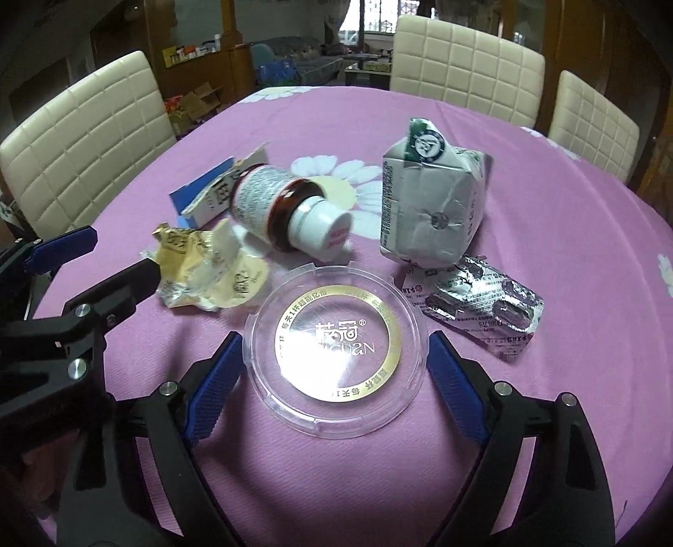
**Question:** What distance is the brown pill bottle near 285,210 from the camera at?
1) 6 centimetres 2) 13 centimetres 3) 3 centimetres 4) 1 centimetre
**Answer:** 2

**Question:** Which is farther away in this picture, the point at 242,279 or the point at 332,402?
1) the point at 242,279 2) the point at 332,402
**Answer:** 1

**Question:** What's the difference between how far the point at 148,138 is and how far the foil blister pack near 479,303 is from the camera?
1) 30 centimetres 2) 15 centimetres
**Answer:** 1

**Question:** What is the Euclidean distance between the crushed silver carton near 433,202 and the point at 242,279?
1) 10 centimetres 2) 14 centimetres
**Answer:** 1

**Question:** Compute the depth of the crushed silver carton near 433,202 in camera coordinates.
1) 9 centimetres 2) 17 centimetres 3) 30 centimetres
**Answer:** 1

**Question:** What is the depth value of the point at 351,277?
1) 5 centimetres 2) 13 centimetres 3) 8 centimetres
**Answer:** 2

**Question:** Please compute the straight-line distance between the brown pill bottle near 285,210 and the foil blister pack near 479,303.
1) 4 centimetres 2) 10 centimetres 3) 7 centimetres 4) 16 centimetres
**Answer:** 2

